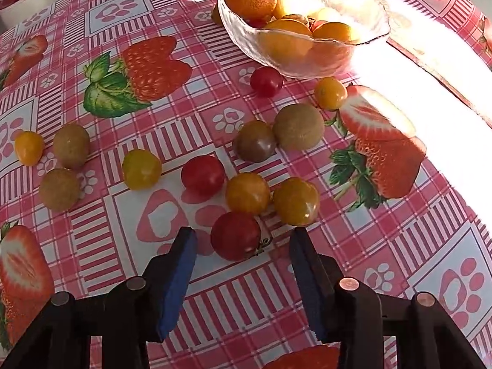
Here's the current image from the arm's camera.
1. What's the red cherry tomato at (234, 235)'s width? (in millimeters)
Close to 23 millimeters.
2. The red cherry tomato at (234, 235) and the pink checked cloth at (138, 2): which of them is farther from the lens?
The pink checked cloth is further away.
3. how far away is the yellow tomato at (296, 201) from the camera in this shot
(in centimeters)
Maybe 11.8 centimeters.
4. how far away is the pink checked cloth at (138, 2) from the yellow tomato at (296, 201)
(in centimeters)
I get 26.3 centimeters.
